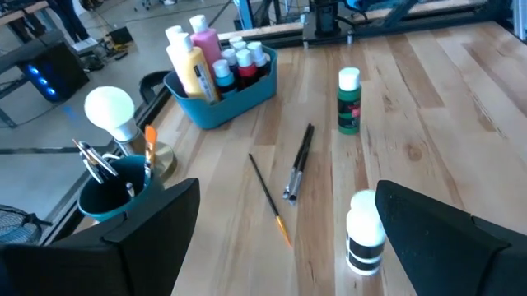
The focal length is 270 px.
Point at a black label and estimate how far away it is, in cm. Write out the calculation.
Pixel: (365, 249)
Edge pixels: (347, 244), (380, 253)
Size in pixels = √((380 − 347)² + (253 − 244)²) = 34 px
Actual size ≈ 2.9 cm
Distance = focal length × actual size ÷ size in pixels = 270 × 2.9 ÷ 34 = 23.0 cm
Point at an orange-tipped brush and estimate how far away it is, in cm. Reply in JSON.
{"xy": [150, 141], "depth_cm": 24.4}
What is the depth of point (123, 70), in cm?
327.4
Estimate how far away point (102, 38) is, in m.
3.612
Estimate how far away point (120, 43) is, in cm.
375.3
